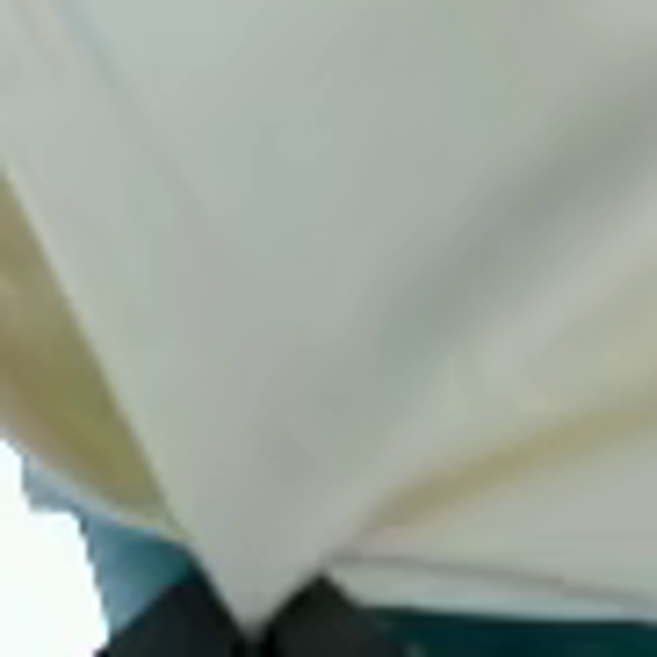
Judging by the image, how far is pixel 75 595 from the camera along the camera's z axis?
0.353m

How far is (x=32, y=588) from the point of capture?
0.353 meters

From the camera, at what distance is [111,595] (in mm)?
352

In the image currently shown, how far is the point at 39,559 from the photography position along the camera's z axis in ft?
1.158
